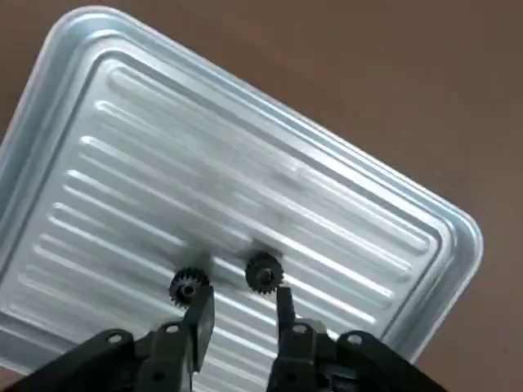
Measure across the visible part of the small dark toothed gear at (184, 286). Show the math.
Real size ~ 2.2 cm
Endpoints: (172, 299), (201, 270)
Size in pixels = sqrt((201 - 172)**2 + (299 - 270)**2) = 41 px
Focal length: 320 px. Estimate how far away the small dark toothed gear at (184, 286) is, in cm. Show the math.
Depth = focal length * real size / size in pixels = 320 * 2.2 / 41 = 17.2 cm
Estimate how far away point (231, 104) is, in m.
0.165
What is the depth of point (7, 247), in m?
0.170
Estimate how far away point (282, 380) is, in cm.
7.6
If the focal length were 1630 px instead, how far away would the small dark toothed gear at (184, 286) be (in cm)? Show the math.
Depth = focal length * real size / size in pixels = 1630 * 2.2 / 41 = 87.5 cm
